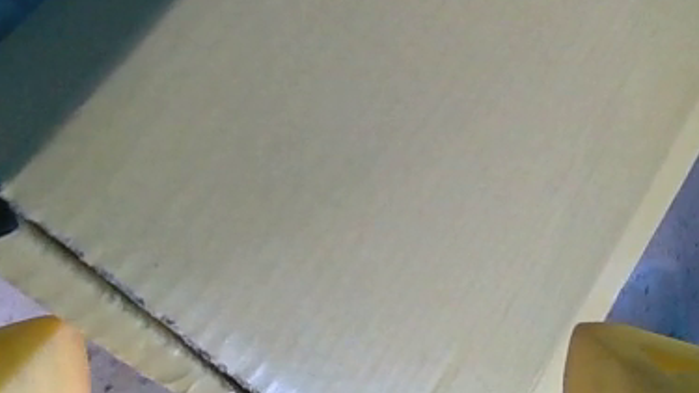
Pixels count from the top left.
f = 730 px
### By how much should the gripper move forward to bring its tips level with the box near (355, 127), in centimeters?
About 2.2 centimeters

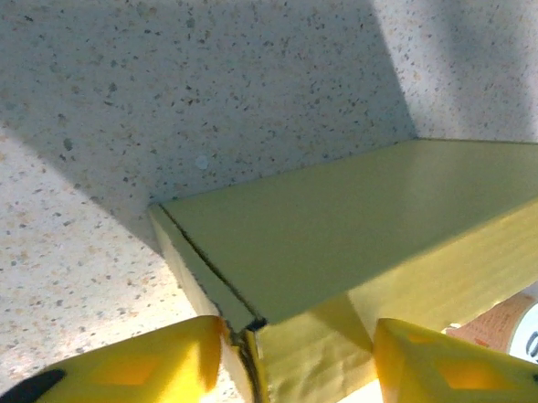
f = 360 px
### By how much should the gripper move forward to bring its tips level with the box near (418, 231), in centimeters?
About 2.7 centimeters

